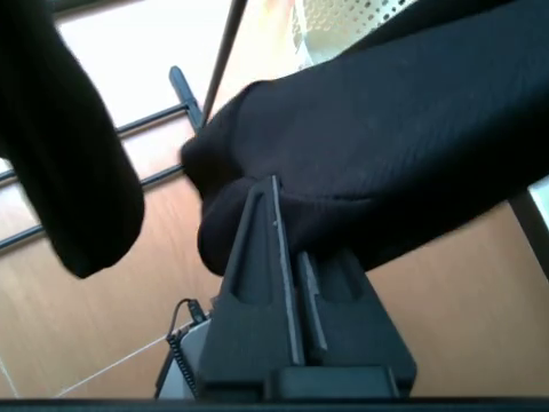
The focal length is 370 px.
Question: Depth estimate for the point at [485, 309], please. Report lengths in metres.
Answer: 1.274 m from the camera.

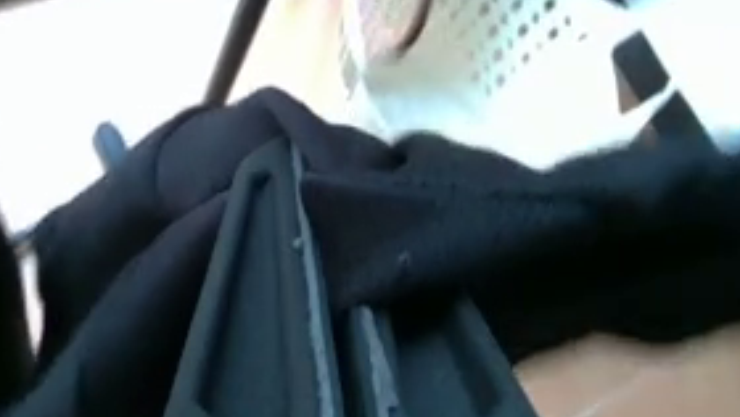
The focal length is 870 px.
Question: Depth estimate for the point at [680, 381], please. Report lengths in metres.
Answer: 1.425 m from the camera.

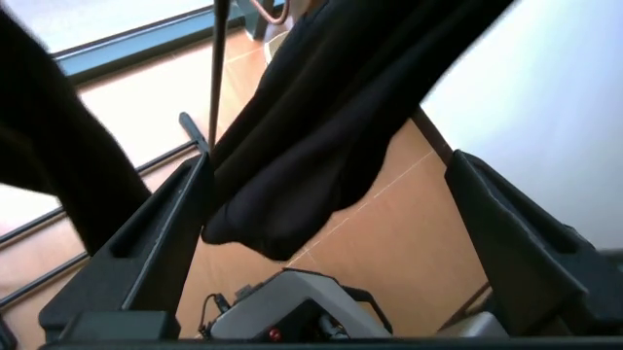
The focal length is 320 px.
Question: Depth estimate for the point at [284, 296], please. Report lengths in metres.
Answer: 0.883 m from the camera.

